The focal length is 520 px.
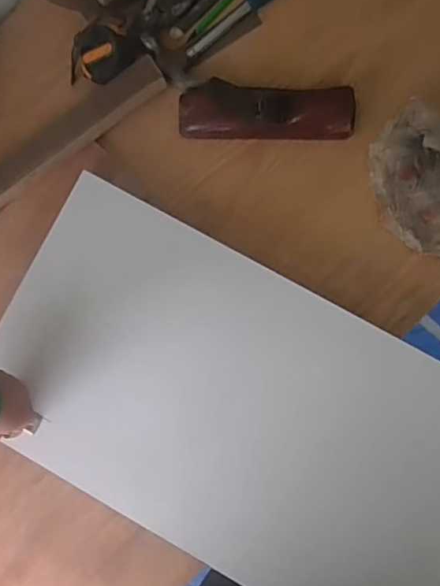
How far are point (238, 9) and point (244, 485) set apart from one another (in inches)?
21.51

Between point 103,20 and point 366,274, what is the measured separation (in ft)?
1.33

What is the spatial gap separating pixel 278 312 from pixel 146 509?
0.875 ft

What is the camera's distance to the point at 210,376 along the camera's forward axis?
1.919ft

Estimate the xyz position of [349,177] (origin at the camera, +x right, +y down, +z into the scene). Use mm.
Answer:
(147, -130, 609)

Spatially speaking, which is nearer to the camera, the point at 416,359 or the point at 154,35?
the point at 416,359

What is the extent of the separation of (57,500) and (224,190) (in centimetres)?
41.1

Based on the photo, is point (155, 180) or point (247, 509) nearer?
point (247, 509)

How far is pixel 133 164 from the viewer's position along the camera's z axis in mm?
627

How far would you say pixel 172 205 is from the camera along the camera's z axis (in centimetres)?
62.1

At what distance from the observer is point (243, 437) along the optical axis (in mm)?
576

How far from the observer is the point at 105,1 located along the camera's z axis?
2.030 ft

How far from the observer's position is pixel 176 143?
624mm

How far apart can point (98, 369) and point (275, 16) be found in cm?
45.7

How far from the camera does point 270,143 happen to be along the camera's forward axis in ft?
2.04

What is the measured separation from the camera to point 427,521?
1.756 feet

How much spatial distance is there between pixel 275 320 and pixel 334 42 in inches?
13.10

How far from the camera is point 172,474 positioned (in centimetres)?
57.3

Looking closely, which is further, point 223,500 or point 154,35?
point 154,35

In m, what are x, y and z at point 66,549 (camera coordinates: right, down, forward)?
(-0.178, 0.297, 0.578)

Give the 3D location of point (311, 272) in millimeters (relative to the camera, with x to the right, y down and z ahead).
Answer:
(105, -22, 602)
